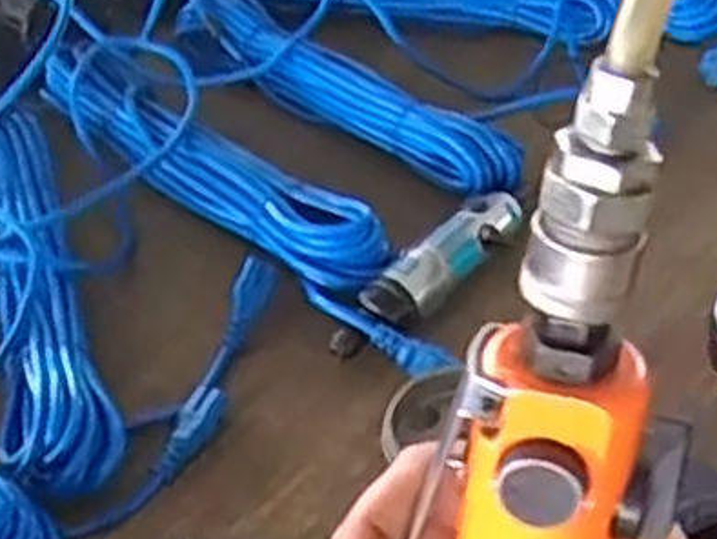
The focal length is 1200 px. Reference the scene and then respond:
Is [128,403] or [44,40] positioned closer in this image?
[128,403]

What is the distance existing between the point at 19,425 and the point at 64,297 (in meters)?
0.099

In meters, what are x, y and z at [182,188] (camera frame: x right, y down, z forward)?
(-0.130, -0.060, 0.919)

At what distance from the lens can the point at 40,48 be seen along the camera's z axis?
3.324ft

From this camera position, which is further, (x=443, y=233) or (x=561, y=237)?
(x=443, y=233)

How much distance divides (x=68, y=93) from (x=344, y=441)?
15.64 inches

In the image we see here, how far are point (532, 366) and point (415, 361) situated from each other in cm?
53.2

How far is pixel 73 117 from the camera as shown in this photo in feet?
3.207

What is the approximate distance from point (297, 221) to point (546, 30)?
1.137ft

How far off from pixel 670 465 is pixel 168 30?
2.882 ft

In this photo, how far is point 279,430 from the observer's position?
2.504ft

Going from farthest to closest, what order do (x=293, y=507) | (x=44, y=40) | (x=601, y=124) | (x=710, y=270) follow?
(x=44, y=40) → (x=710, y=270) → (x=293, y=507) → (x=601, y=124)

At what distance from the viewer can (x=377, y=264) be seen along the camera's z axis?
829mm

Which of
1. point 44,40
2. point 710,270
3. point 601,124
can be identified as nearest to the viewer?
point 601,124

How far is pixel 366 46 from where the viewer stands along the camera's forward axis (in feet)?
3.507

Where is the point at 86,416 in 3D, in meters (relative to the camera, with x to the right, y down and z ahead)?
(-0.162, 0.088, 0.737)

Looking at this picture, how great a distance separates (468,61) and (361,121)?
17.8 centimetres

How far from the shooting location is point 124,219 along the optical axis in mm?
921

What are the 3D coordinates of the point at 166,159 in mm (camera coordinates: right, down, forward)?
(-143, -83, 929)

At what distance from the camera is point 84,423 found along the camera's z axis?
0.733m

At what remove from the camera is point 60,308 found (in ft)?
2.662

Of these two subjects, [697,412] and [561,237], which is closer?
[561,237]

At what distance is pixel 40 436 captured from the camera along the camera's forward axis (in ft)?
2.407
